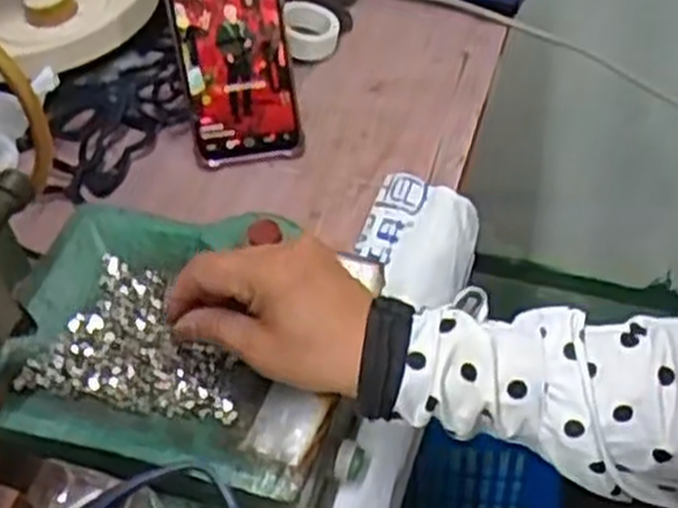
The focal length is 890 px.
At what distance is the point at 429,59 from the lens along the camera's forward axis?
72.6 centimetres

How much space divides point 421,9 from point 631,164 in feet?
1.879

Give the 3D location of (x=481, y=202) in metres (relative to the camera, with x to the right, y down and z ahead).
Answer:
(0.215, -0.077, 1.339)

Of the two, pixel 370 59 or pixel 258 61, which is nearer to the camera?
pixel 258 61

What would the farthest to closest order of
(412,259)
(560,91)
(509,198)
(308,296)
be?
(509,198) > (560,91) > (412,259) > (308,296)

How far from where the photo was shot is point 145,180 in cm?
65.9

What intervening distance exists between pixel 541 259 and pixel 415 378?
1.101m

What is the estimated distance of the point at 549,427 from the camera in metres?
0.416

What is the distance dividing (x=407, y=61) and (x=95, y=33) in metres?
0.243

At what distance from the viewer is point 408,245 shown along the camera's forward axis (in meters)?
0.609

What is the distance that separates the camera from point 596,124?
114.6 centimetres

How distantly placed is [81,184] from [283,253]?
27.9 centimetres

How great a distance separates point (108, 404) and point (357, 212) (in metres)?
0.232

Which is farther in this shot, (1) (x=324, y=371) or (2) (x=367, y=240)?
(2) (x=367, y=240)

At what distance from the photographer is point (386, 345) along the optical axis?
0.417 m

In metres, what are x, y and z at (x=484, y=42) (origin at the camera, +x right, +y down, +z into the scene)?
(0.122, -0.177, 0.745)

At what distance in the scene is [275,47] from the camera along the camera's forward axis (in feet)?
2.063

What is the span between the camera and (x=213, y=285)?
1.410 ft

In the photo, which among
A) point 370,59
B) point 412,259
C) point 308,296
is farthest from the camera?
point 370,59

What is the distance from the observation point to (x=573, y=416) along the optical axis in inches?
16.27

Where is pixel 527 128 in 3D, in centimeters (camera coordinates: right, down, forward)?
(25.0, -16.7, 117.8)

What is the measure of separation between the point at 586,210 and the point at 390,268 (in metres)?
0.808
